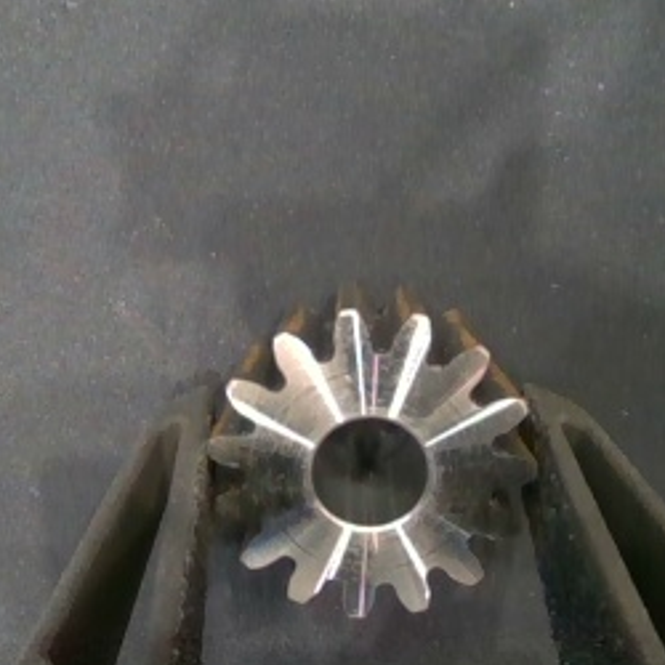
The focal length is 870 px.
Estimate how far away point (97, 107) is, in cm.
12.1
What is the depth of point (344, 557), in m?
0.112
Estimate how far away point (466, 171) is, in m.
0.120
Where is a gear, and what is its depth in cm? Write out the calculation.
Pixel: (368, 440)
Opposite edges: (360, 616), (371, 342)
Size in pixels = sqrt((371 - 360)^2 + (616 - 342)^2) = 274 px
True size ≈ 3.6 cm
Distance from the camera = focal length * true size / size in pixels = 870 * 3.6 / 274 = 11.4 cm
